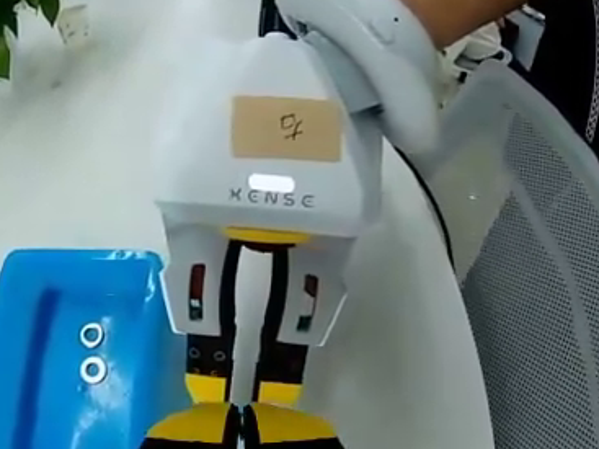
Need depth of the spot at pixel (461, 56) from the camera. From the lens, the spot at pixel (461, 56) is about 168.9 cm away.
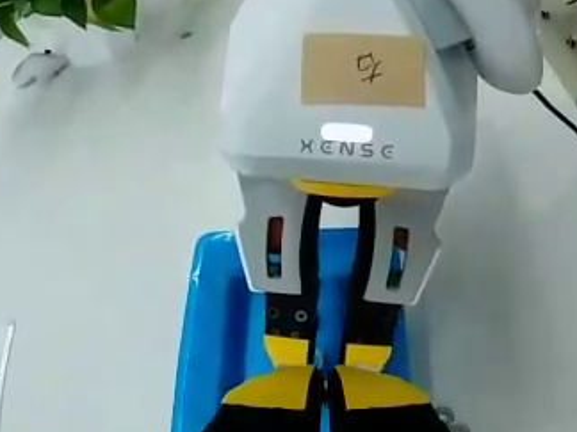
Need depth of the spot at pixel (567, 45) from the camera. From the lens, the spot at pixel (567, 45) is about 150.0 cm away.
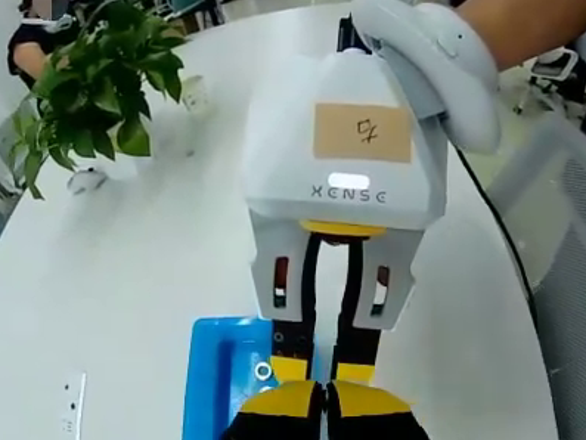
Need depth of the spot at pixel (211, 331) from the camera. From the lens, the spot at pixel (211, 331) is about 30.0 cm away.
